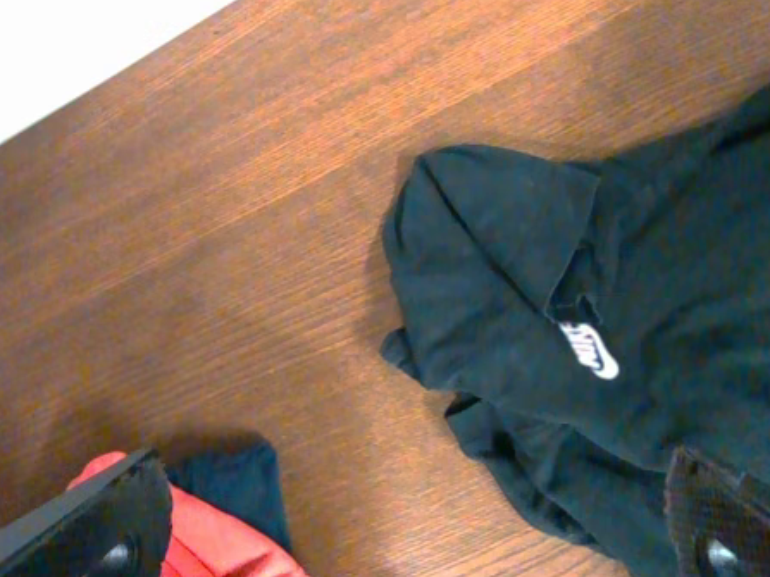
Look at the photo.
Which vertical rule-of-thirds line is the red garment at (x=223, y=555) nearer to: right or left?
left

If this photo were printed and then turned round through a half circle, which side would the red garment at (x=223, y=555) be on, left or right?
right

